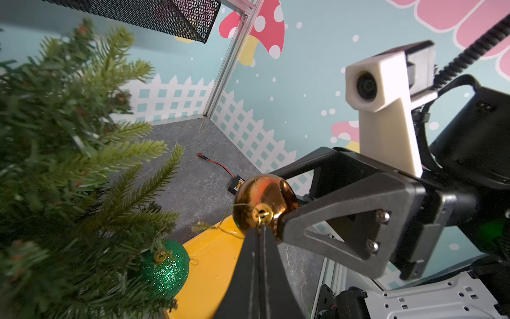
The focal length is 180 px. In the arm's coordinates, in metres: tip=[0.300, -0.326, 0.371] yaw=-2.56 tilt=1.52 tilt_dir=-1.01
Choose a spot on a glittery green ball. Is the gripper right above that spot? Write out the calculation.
Glittery green ball: pixel (167, 274)
Where the gripper would land: (257, 255)
Error right in the image ≈ -0.033 m
Error up in the image ≈ 0.036 m, ignoring height (the point only appears below the landing spot because of the viewpoint)
Image right, in the arm's axes = (cos(yaw), sin(yaw)) = (cos(-2.56), sin(-2.56)) = (-0.836, -0.549)
Image up, in the arm's axes = (-sin(yaw), cos(yaw)) = (0.549, -0.836)
Move = error right × image right + error up × image up = -0.033 × (-0.836, -0.549) + 0.036 × (0.549, -0.836) = (0.047, -0.012) m
Target = tip + move = (0.300, -0.326) + (0.047, -0.012) = (0.347, -0.338) m
Distance to move = √(0.047² + (-0.012)²) = 0.049 m
Lined up (within 0.02 m)? 0.049 ≥ 0.02, so no
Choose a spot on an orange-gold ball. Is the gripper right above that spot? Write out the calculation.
Orange-gold ball: pixel (264, 201)
Where the gripper would land: (257, 255)
Error right in the image ≈ -0.001 m
Error up in the image ≈ 0.027 m
Image right, in the arm's axes = (cos(yaw), sin(yaw)) = (cos(-2.56), sin(-2.56)) = (-0.836, -0.549)
Image up, in the arm's axes = (-sin(yaw), cos(yaw)) = (0.549, -0.836)
Move = error right × image right + error up × image up = -0.001 × (-0.836, -0.549) + 0.027 × (0.549, -0.836) = (0.016, -0.022) m
Target = tip + move = (0.300, -0.326) + (0.016, -0.022) = (0.316, -0.348) m
Distance to move = √(0.016² + (-0.022)²) = 0.027 m
Lined up (within 0.02 m)? 0.027 ≥ 0.02, so no
